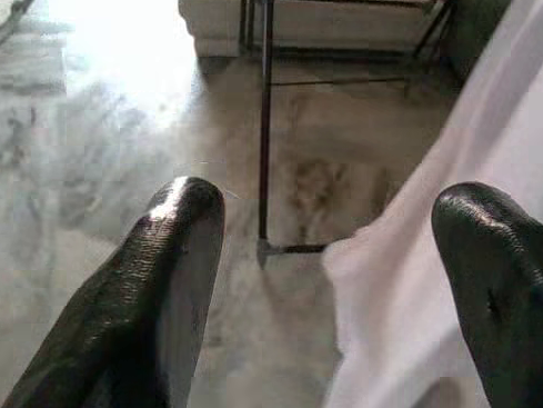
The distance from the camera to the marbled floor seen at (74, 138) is 1108 millimetres.
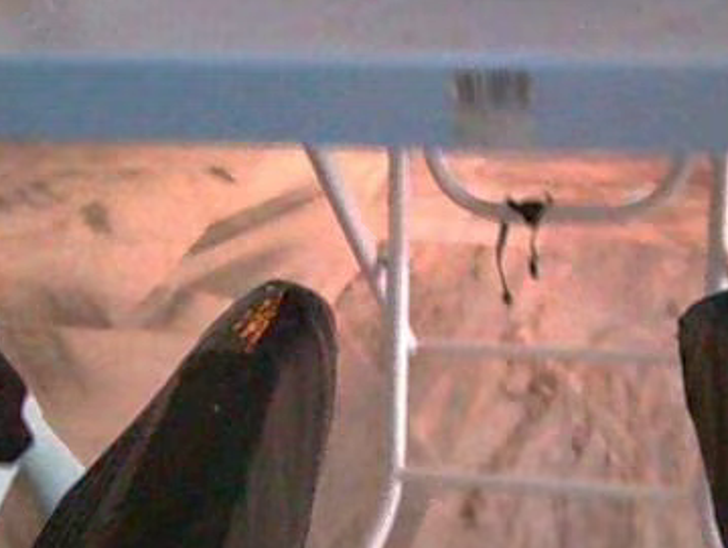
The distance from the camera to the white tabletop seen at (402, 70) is 309 millimetres.
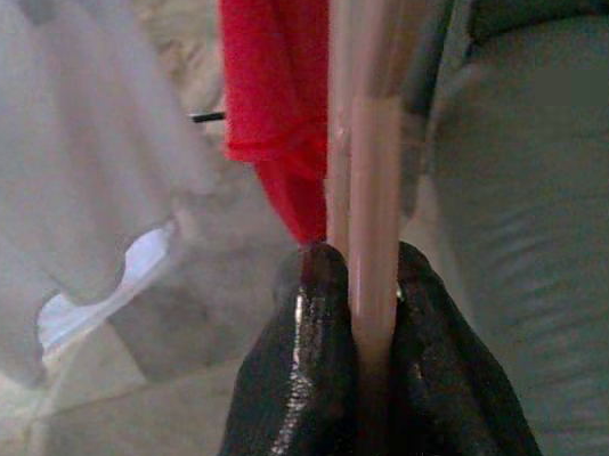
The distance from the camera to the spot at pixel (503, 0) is 464 millimetres.
